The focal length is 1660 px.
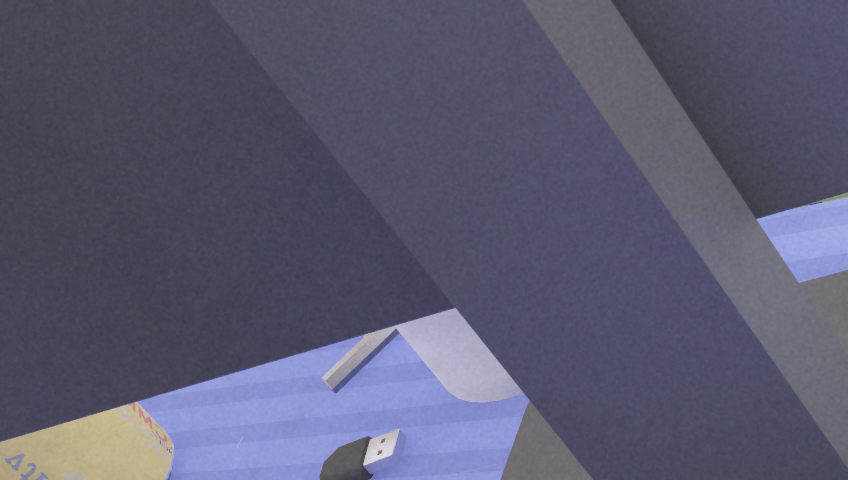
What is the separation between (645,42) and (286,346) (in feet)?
0.446

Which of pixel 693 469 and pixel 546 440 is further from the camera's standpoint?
pixel 546 440

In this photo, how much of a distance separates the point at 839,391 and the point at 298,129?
0.126m

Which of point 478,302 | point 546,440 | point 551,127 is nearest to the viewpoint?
point 551,127

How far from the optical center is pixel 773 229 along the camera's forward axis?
503 mm

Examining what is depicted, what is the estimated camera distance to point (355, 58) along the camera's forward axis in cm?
30.1

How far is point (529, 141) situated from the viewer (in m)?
0.302

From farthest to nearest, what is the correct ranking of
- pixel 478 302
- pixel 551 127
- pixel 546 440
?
pixel 546 440, pixel 478 302, pixel 551 127

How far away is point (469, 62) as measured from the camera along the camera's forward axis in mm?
294

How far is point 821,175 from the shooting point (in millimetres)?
320

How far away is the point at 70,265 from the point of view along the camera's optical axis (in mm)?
411

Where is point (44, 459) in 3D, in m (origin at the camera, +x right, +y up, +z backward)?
(-0.131, -0.076, -0.572)

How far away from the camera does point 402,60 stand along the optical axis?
29.8 cm

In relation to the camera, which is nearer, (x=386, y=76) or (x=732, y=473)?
(x=386, y=76)

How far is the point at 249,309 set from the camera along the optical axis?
401 millimetres

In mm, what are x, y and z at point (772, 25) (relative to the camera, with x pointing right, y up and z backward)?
(63, 39, -301)

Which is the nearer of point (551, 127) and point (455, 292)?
point (551, 127)

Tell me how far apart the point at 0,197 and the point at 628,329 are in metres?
0.164

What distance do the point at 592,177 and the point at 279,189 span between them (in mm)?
92

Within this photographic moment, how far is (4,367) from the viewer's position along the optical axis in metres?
0.450

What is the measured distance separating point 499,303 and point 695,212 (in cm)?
4.6

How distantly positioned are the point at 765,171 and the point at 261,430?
0.313 meters

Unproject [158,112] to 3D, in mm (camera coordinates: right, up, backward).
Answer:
(-58, 28, -365)
